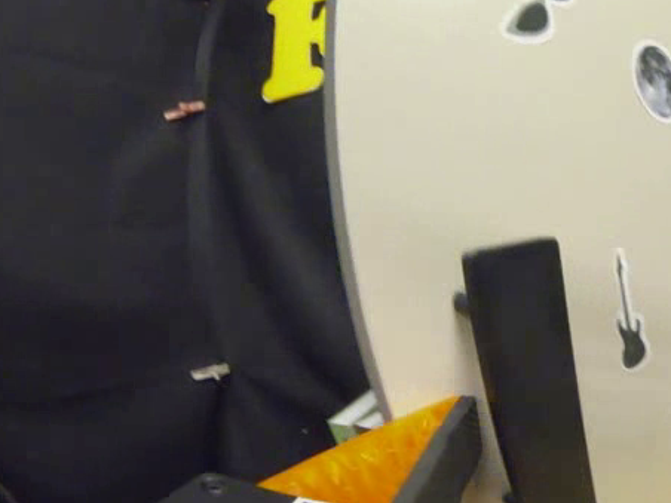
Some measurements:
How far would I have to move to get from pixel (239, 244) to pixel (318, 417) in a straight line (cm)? roughly 48.8 cm
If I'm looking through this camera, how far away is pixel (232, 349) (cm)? roughly 117.9 cm
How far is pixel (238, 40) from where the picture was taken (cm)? roughly 121.2 cm
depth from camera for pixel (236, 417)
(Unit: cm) roughly 117.7 cm
